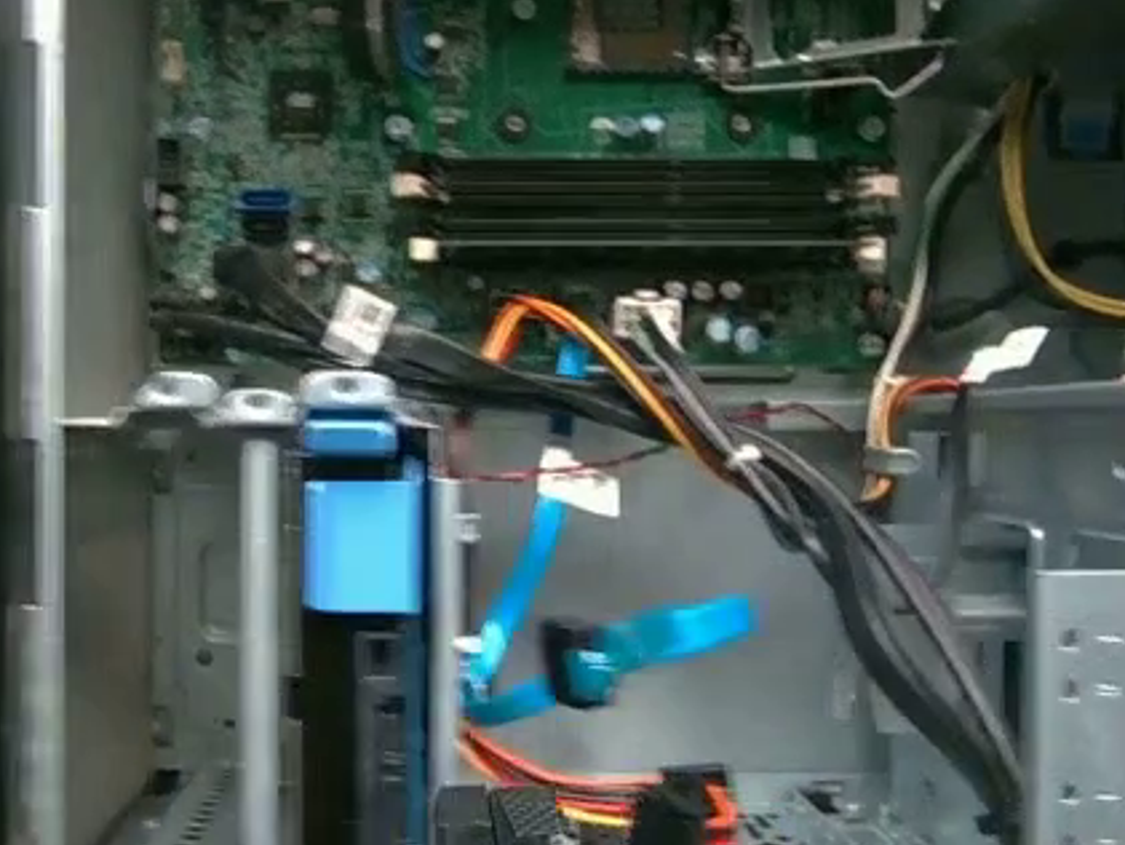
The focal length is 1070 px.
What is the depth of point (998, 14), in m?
0.30
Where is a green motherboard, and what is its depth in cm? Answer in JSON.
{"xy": [485, 17], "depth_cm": 35.2}
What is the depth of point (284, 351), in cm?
29.6
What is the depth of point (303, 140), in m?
0.35
